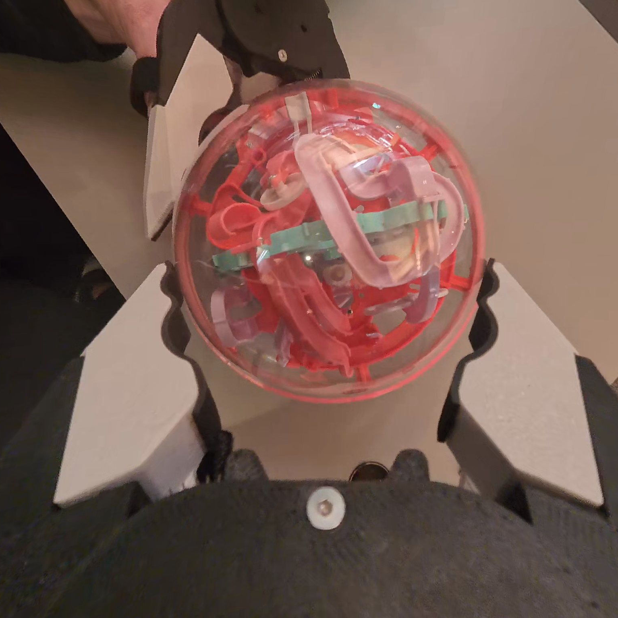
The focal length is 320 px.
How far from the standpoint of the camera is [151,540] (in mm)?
50

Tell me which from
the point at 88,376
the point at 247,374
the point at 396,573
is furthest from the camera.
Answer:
the point at 247,374

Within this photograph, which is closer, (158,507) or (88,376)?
(158,507)

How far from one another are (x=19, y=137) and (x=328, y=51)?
0.843 feet

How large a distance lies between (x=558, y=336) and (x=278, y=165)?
0.356 feet

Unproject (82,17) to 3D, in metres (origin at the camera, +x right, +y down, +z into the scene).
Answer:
(-0.147, -0.192, 0.208)

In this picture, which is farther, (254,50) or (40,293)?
(40,293)

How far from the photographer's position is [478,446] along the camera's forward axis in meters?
0.07

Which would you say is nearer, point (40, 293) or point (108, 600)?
point (108, 600)

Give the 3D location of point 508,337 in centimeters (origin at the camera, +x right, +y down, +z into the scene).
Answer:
(5.4, 0.7, 8.5)

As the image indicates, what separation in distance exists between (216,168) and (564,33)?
1.455 feet

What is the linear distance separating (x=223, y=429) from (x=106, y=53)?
29.1 cm

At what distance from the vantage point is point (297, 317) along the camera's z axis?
4.87 inches

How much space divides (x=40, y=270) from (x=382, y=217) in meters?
0.39

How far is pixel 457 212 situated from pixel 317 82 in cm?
7.9

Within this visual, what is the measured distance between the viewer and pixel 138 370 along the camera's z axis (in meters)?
0.08

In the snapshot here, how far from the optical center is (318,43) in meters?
0.18

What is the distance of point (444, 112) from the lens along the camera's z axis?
0.29 meters

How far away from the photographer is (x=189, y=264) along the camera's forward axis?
133mm

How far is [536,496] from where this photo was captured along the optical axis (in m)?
0.06

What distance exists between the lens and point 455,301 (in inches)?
5.06

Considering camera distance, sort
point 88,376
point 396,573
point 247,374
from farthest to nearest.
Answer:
point 247,374, point 88,376, point 396,573

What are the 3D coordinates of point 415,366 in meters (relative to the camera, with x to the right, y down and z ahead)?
(0.044, 0.023, 0.133)
